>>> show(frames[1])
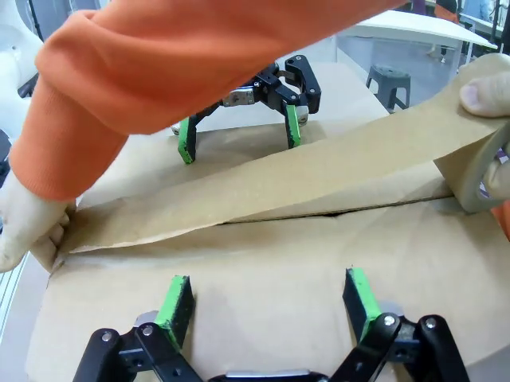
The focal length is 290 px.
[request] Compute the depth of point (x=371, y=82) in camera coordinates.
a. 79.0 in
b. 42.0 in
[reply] a
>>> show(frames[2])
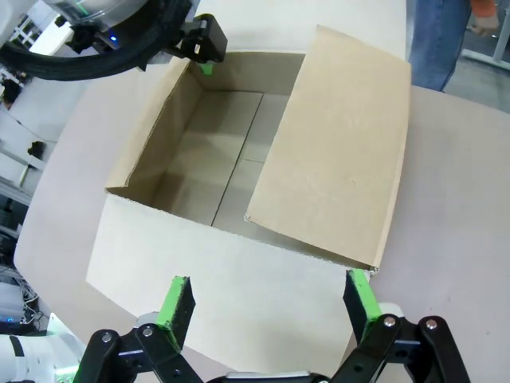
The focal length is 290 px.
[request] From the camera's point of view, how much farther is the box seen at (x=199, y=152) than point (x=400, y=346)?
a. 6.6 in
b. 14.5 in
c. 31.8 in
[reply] b
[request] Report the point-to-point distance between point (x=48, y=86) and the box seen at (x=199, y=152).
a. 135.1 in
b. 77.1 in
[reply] a
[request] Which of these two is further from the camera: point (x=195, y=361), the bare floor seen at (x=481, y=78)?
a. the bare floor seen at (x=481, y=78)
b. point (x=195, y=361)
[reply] a
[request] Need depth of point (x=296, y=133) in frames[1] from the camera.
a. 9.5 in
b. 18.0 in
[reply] a
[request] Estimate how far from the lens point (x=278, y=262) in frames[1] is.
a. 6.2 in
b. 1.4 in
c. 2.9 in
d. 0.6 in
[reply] a
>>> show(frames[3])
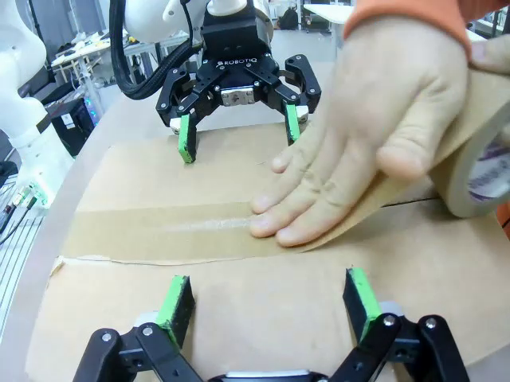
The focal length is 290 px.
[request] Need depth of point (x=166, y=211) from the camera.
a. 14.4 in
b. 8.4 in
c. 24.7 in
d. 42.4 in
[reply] b
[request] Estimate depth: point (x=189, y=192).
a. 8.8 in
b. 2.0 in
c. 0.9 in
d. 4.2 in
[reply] a
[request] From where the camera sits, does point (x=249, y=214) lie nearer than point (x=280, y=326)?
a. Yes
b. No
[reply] b
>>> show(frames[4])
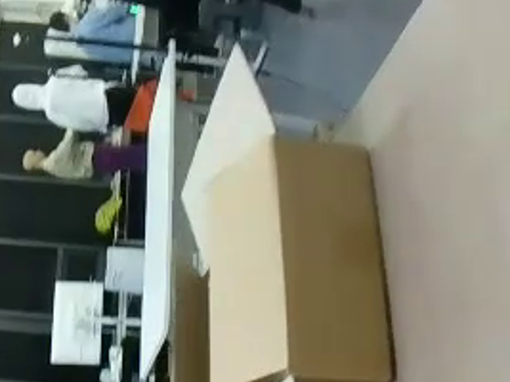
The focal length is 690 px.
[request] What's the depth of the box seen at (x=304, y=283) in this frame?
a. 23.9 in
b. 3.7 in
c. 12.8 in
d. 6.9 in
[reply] a
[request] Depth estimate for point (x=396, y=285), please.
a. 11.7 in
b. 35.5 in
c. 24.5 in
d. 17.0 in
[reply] c
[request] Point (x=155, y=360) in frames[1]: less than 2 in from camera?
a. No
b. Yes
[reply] a
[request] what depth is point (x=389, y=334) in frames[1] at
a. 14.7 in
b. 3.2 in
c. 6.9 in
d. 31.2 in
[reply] b
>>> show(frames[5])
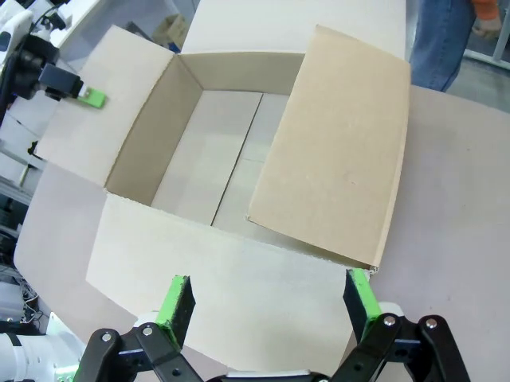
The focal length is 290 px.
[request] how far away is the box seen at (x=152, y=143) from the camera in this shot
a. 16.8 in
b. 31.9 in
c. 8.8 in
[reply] a
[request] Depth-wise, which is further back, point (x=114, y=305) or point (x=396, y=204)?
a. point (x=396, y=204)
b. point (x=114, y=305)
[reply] b
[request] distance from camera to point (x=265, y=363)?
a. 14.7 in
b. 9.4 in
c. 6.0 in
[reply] b
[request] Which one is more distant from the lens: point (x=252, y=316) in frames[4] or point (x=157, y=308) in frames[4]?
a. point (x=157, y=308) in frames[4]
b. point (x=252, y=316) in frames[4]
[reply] a
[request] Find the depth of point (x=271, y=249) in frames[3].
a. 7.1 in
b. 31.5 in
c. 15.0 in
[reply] a
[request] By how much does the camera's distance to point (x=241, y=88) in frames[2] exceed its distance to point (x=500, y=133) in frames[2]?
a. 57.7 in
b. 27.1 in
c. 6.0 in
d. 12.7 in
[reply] c
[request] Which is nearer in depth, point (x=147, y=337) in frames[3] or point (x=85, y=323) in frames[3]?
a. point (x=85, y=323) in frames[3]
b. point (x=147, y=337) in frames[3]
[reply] b
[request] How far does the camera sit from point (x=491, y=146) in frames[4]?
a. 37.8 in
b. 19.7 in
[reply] b
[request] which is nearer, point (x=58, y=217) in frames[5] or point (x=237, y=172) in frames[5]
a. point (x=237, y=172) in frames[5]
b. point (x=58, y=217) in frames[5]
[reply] a
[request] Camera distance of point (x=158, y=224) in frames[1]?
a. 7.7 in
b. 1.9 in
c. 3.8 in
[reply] a
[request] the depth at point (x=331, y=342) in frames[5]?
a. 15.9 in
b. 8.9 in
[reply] b
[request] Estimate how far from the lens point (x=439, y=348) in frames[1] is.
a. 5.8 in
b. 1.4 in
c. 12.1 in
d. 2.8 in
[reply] d
